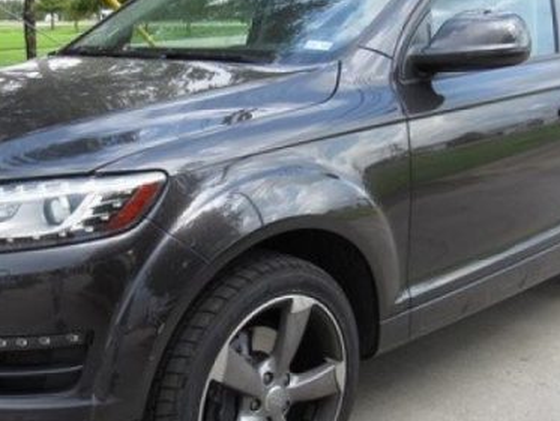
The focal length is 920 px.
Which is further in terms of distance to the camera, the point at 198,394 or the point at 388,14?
the point at 388,14

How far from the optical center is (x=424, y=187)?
3070 millimetres

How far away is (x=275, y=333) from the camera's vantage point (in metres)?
2.65

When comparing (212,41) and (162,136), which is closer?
(162,136)

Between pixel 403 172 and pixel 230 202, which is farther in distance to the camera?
pixel 403 172

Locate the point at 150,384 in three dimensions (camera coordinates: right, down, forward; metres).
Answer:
(-0.33, 0.45, 2.35)

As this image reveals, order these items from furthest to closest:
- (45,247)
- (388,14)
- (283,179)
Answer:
1. (388,14)
2. (283,179)
3. (45,247)

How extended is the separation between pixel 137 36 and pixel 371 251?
1.48m

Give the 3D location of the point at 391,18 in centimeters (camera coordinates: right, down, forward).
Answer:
(37, -64, 310)

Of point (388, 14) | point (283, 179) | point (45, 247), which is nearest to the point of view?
point (45, 247)

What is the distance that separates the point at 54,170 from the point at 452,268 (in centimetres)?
159

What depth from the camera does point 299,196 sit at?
103 inches

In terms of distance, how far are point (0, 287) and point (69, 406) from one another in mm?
344

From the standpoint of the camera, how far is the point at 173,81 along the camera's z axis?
288 cm

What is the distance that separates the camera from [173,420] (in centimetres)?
238

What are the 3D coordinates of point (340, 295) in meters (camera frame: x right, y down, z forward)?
(0.18, 0.26, 2.78)

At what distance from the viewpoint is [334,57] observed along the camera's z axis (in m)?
2.96

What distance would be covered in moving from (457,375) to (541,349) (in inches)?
20.0

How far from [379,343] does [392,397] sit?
645 millimetres

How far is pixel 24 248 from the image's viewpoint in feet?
7.19

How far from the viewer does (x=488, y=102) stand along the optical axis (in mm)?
3352

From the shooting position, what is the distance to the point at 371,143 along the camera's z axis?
289 centimetres

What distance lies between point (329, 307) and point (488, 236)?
0.93 meters
